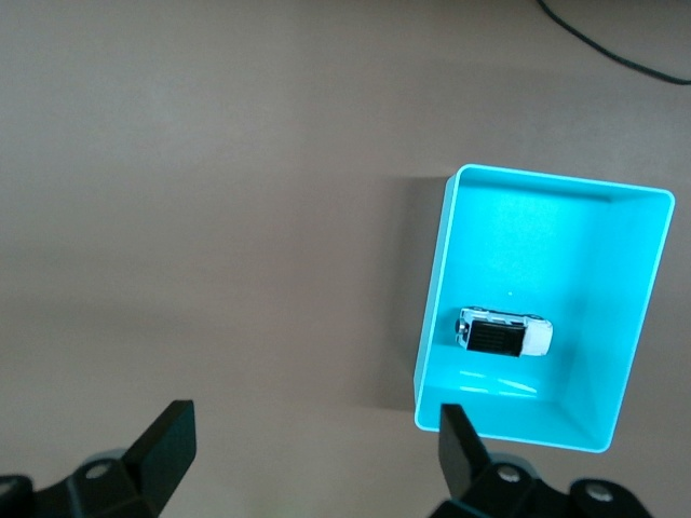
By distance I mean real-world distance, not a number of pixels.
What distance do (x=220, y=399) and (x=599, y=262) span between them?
54.7cm

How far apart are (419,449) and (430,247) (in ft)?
0.975

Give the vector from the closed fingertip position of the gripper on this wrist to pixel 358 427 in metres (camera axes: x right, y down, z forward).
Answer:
(0.027, 0.183, 0.442)

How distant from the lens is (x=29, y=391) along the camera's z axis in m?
0.620

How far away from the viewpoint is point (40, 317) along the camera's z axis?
601 millimetres

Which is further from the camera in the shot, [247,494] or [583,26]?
[247,494]

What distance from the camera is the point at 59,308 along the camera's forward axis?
0.597 meters

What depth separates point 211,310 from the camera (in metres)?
0.589

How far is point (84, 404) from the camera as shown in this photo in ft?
2.030

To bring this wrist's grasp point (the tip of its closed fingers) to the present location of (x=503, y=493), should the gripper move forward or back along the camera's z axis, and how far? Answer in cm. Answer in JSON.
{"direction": "back", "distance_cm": 6.7}

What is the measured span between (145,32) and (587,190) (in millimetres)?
590

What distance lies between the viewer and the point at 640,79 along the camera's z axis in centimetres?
52.0

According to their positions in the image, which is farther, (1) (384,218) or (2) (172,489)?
(1) (384,218)

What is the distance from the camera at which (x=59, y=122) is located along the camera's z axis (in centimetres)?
55.8

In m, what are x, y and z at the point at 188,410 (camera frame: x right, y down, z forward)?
(-0.055, 0.052, 0.143)

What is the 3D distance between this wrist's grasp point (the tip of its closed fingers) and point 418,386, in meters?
0.330

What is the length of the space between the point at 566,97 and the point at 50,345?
79.2cm

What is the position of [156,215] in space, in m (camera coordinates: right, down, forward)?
(-0.264, -0.063, 0.572)

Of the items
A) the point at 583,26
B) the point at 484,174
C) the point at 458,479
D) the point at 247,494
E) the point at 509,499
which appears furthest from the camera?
the point at 247,494

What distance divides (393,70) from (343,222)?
205 millimetres

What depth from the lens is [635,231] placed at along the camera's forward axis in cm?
46.2

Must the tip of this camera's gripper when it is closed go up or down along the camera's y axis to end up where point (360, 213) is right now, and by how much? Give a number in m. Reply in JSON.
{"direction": "up", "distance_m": 0.123}

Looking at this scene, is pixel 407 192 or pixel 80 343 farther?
pixel 80 343

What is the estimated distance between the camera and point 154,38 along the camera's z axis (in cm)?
53.7

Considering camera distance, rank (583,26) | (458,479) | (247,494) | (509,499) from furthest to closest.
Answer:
1. (247,494)
2. (583,26)
3. (458,479)
4. (509,499)

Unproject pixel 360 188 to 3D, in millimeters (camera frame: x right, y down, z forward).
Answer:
(16, -96, 555)

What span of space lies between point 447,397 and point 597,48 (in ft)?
1.602
